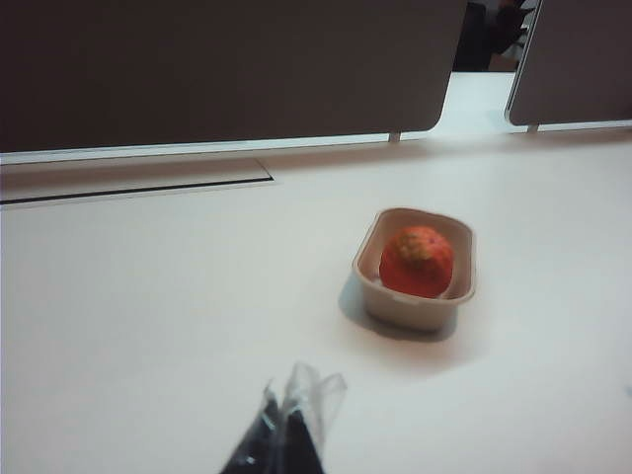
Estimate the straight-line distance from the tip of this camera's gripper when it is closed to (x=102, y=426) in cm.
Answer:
27.3

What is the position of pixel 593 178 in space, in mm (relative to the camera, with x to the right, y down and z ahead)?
(504, -112, 843)

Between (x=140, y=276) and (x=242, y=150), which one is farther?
(x=242, y=150)

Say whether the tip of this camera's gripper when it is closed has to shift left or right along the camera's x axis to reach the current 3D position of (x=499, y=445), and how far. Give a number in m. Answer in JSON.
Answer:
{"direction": "right", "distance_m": 0.134}

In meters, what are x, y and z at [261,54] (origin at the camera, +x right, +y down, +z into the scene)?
(-0.102, -0.296, 0.725)

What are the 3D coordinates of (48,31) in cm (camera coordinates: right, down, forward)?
(-36.3, -27.3, 59.1)

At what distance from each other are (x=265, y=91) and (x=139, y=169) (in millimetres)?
243

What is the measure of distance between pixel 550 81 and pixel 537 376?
2.818 feet

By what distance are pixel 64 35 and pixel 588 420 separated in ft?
2.41

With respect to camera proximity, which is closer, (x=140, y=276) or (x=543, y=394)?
(x=543, y=394)

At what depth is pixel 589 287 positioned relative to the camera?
516mm

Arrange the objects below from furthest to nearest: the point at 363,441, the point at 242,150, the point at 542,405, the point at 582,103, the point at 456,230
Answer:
the point at 582,103
the point at 242,150
the point at 456,230
the point at 542,405
the point at 363,441

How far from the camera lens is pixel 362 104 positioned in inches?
33.77

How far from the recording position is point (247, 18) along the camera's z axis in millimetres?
686

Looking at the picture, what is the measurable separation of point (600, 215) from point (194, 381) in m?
0.65

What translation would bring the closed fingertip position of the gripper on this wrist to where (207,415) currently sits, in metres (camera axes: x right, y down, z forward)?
(-0.075, 0.090, 0.229)

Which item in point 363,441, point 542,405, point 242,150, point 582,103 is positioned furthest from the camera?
point 582,103

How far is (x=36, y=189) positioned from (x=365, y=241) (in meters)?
0.46

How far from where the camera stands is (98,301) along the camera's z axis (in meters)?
0.42

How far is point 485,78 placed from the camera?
1.68 m

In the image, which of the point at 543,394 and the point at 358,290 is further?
the point at 358,290

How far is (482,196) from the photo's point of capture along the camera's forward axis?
28.45 inches

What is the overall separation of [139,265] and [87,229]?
105 mm

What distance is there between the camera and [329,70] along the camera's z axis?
79.0 centimetres

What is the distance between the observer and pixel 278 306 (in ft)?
1.43

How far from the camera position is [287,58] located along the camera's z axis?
747mm

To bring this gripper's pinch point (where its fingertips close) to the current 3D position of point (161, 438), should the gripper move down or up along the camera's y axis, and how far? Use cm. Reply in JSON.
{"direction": "down", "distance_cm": 9.8}
